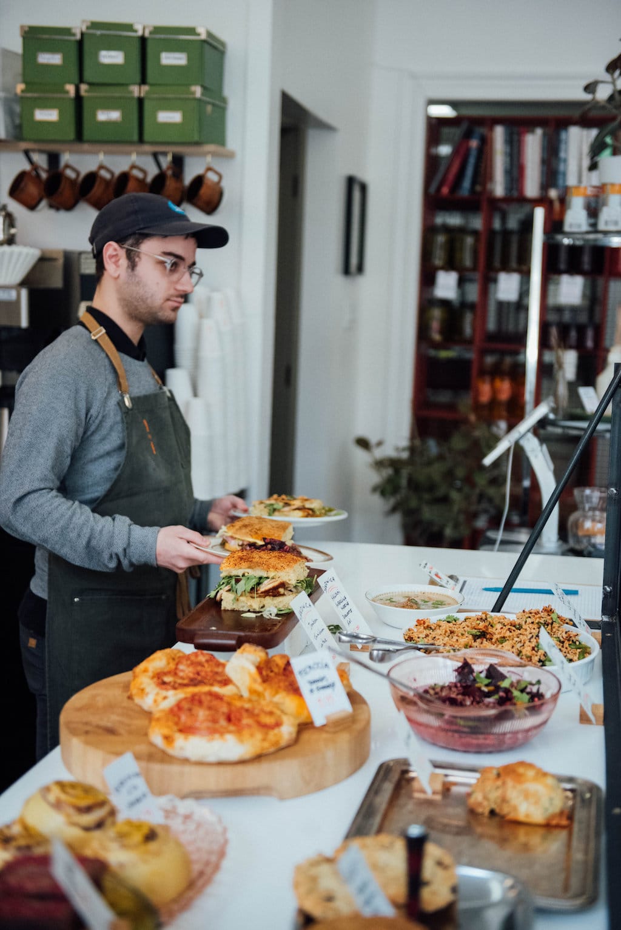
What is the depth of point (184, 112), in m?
3.54
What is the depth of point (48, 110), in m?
3.66
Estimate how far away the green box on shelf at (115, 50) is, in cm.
356.8
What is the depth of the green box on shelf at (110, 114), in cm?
361.1
